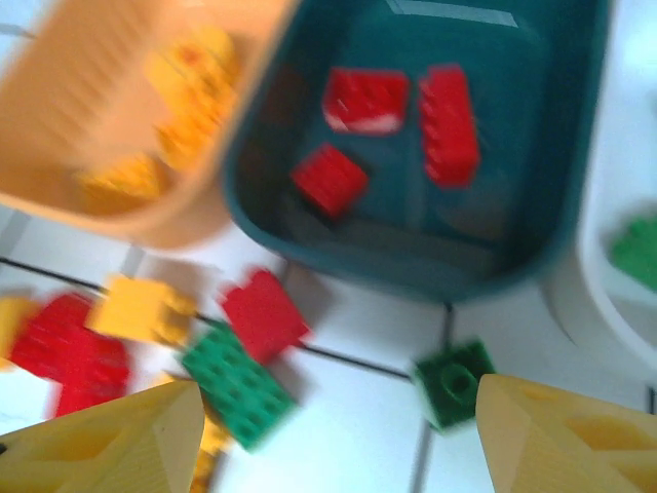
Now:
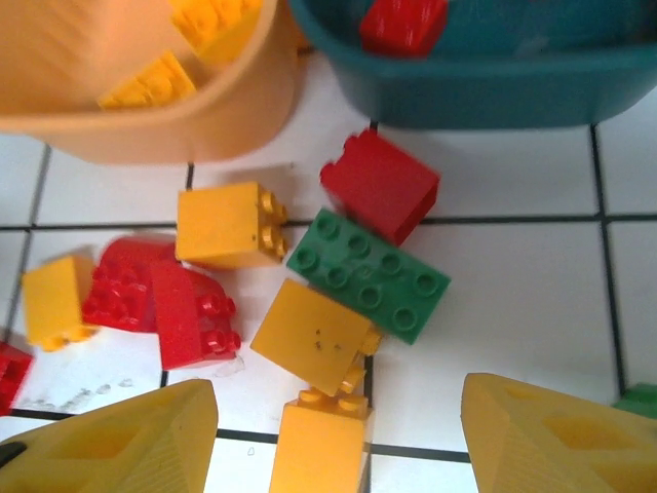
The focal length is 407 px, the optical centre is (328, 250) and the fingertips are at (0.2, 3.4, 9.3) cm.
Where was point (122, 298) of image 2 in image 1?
[43, 347]
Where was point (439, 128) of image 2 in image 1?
[334, 278]
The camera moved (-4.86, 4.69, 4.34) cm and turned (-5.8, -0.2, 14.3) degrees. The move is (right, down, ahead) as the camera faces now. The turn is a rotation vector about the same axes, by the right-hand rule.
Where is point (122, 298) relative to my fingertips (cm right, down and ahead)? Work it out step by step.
Same point in image 1: (43, 347)
Lens distortion: small
With the camera's turn undone = (43, 347) rotated by (5.8, 0.2, -14.3) degrees = (79, 369)
Parallax in y = 369 - 298 = 71 px
Pixels from centre = 369 - 250 = 119 px
Depth = (focal length * move down - pixels from centre * move ahead) / parallax = (407 * 4.69 - 119 * 4.34) / 71 = (1908.83 - 516.46) / 71 = 1392.37 / 71 = 19.6 cm
Right of the camera = (x - centre x) * depth / focal length = (122 - 328) * 19.6 / 407 = -9.9 cm
Down from the camera = (y - centre y) * depth / focal length = (298 - 250) * 19.6 / 407 = 2.3 cm
Offset = (right, down, depth) - fingertips = (-9.9, 2.3, 19.6) - (0.2, 3.4, 9.3) = (-10.1, -1.1, 10.3) cm
If I closed now, would that point be between the fingertips? no
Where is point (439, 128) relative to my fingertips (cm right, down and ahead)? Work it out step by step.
Same point in image 1: (334, 278)
Lens distortion: small
With the camera's turn undone = (334, 278) rotated by (5.8, 0.2, -14.3) degrees = (337, 235)
Parallax in y = 235 - 128 = 107 px
Pixels from centre = 235 - 250 = -15 px
Depth = (focal length * move down - pixels from centre * move ahead) / parallax = (407 * 4.69 - (-15) * 4.34) / 107 = (1908.83 - (-65.1)) / 107 = 1973.93 / 107 = 18.4 cm
Right of the camera = (x - centre x) * depth / focal length = (439 - 328) * 18.4 / 407 = 5.0 cm
Down from the camera = (y - centre y) * depth / focal length = (128 - 250) * 18.4 / 407 = -5.5 cm
Offset = (right, down, depth) - fingertips = (5.0, -5.5, 18.4) - (0.2, 3.4, 9.3) = (4.8, -8.9, 9.1) cm
If I closed now, would that point be between the fingertips? no
